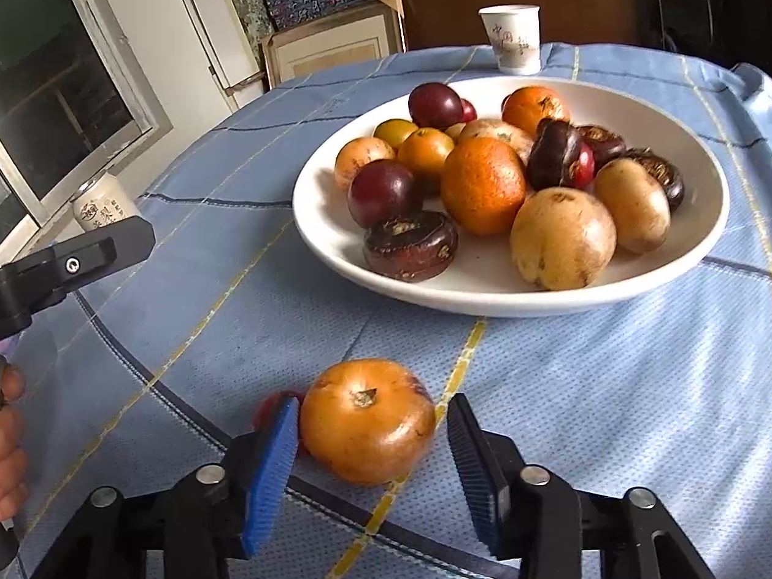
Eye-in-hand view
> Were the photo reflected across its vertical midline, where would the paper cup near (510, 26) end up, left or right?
left
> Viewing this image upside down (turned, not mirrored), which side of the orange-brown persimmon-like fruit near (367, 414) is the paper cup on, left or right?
left
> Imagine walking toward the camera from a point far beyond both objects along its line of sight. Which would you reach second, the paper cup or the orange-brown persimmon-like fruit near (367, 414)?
the orange-brown persimmon-like fruit
